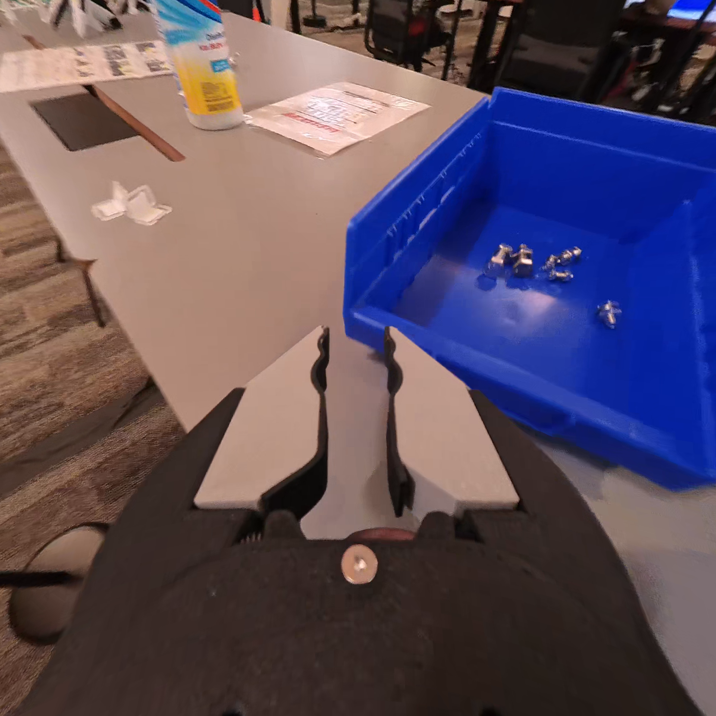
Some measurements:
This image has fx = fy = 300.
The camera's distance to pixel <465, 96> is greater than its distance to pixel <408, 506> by 521 millimeters.
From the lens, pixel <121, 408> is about 1023 millimeters away.
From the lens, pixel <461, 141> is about 255 millimeters away.
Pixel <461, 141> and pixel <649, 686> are 317 millimeters apart.
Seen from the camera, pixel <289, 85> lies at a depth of 609 millimeters.
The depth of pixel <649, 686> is 41 millimeters.
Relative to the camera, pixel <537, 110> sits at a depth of 294 millimeters.
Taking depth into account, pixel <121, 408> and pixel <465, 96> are 1301 millimeters apart.
